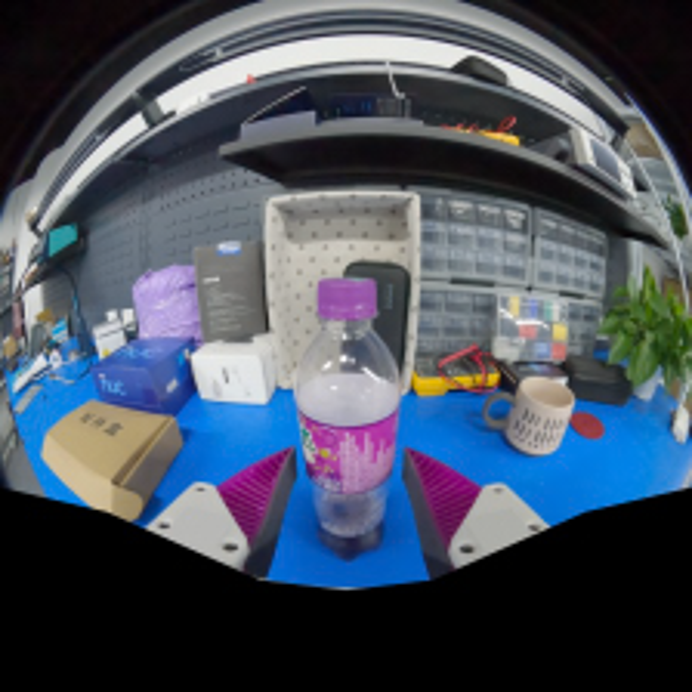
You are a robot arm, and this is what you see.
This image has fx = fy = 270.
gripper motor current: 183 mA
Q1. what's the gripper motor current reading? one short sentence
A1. The gripper motor current is 183 mA.

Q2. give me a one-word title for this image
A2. Workbench

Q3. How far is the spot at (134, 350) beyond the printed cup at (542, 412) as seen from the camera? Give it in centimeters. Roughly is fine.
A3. about 15 centimeters

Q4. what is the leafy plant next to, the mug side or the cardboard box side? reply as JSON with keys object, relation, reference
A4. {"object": "leafy plant", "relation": "on the same side as", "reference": "mug"}

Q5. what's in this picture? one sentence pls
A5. A gripper's two fingers are on either side of a clear bottle on a blue work surface, with boxes, a mug, a leafy plant and storage drawers around it.

